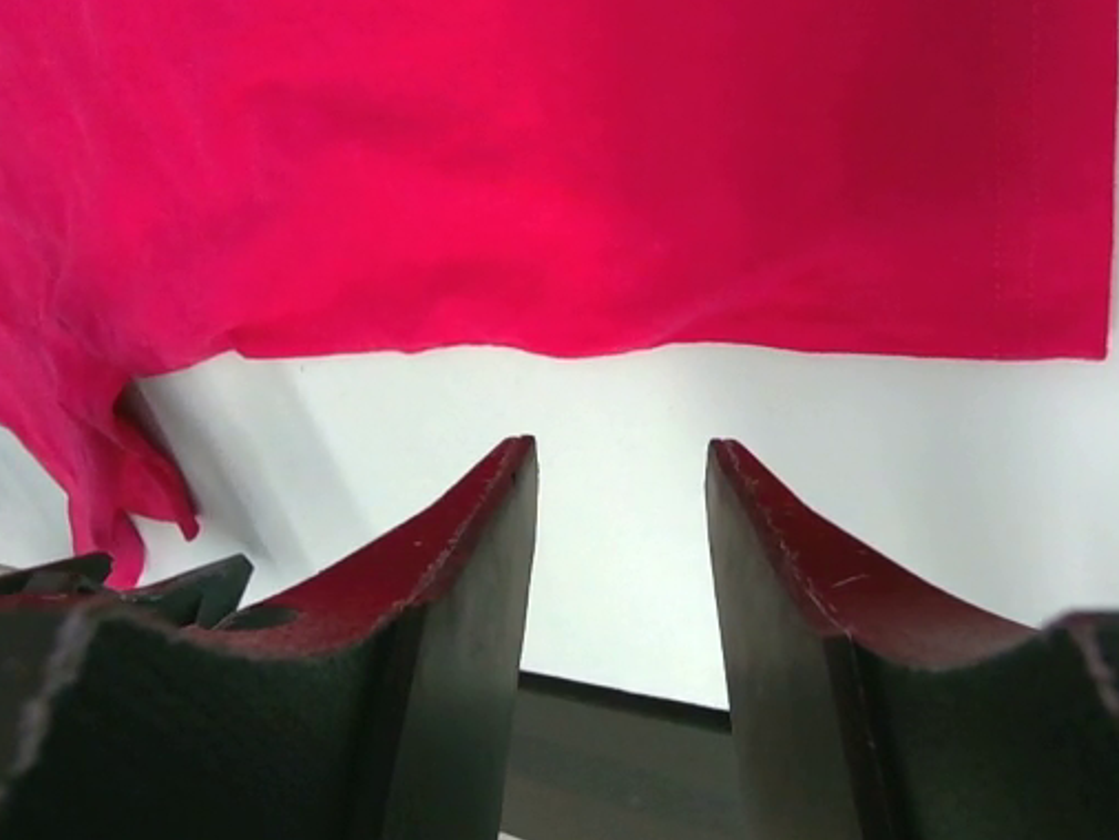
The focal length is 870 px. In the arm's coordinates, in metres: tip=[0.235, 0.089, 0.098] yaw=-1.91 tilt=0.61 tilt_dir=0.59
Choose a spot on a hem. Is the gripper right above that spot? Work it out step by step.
Hem: pixel (883, 343)
Where the gripper would land: (778, 278)
Offset right in the image: about 0.026 m
Offset up in the image: about -0.012 m
Image right, in the arm's axes = (cos(yaw), sin(yaw)) = (cos(-1.91), sin(-1.91)) = (-0.333, -0.943)
Image up, in the arm's axes = (-sin(yaw), cos(yaw)) = (0.943, -0.333)
Move = offset right * image right + offset up * image up = 0.026 * (-0.333, -0.943) + (-0.012) * (0.943, -0.333) = (-0.020, -0.021) m
Goal = tip + move = (0.235, 0.089) + (-0.020, -0.021) = (0.215, 0.068) m
Length of the move = sqrt((-0.020)^2 + (-0.021)^2) = 0.029 m
Lined up (within 0.02 m)? 0.029 >= 0.02, so no
